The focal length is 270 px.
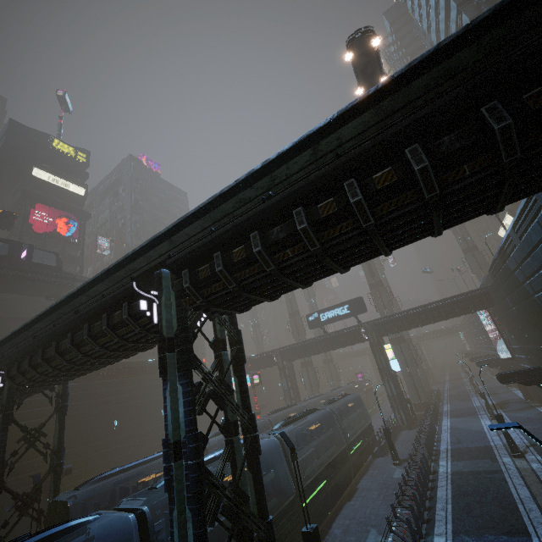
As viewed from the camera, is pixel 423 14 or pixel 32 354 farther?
pixel 423 14

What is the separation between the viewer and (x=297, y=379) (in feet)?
221

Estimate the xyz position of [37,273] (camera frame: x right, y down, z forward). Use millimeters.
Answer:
(-25707, 233, 29859)

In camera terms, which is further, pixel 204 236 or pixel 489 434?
pixel 489 434

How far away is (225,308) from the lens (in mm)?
9172

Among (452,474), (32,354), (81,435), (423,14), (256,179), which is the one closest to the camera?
(256,179)

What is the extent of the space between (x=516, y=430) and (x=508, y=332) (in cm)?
996

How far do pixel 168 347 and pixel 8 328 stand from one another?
3907 cm

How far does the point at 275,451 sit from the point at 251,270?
1219 centimetres

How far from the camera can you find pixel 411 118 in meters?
5.47

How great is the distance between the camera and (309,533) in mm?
9602

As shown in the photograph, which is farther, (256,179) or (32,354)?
(32,354)

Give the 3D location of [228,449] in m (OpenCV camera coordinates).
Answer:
(-1.50, 6.23, 9.48)

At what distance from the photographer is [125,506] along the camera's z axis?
8.98m

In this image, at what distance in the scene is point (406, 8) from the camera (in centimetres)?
6331

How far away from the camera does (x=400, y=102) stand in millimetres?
5562

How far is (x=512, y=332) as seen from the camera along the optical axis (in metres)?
27.1

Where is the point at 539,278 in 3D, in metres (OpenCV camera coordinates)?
(15.02, 0.40, 15.19)

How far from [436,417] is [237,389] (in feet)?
103

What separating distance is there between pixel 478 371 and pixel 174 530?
8481 cm

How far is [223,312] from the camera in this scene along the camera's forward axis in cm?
981

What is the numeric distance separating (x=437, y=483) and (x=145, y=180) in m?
72.0

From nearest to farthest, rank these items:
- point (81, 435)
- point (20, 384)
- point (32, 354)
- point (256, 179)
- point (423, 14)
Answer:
point (256, 179) → point (32, 354) → point (20, 384) → point (81, 435) → point (423, 14)
